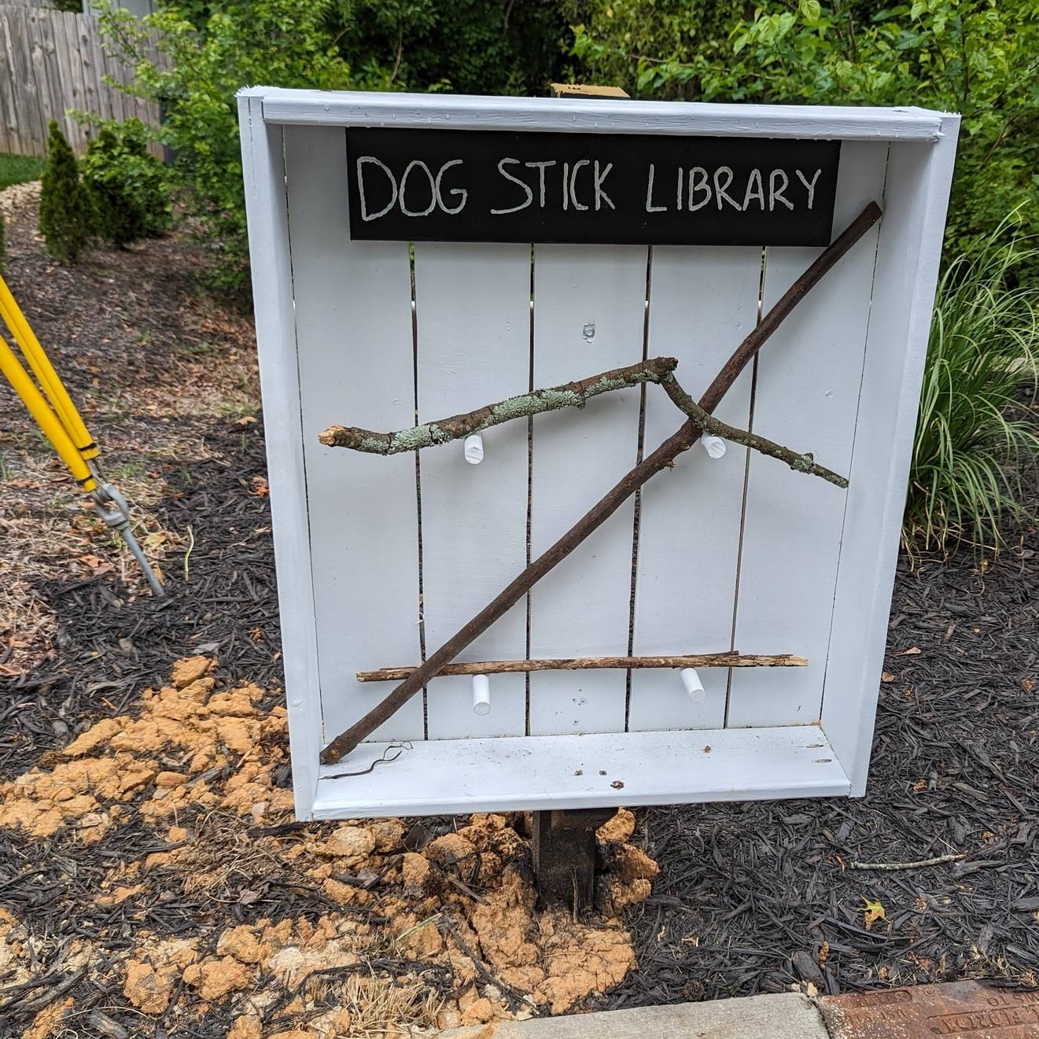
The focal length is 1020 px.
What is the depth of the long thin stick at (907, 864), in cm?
225.6
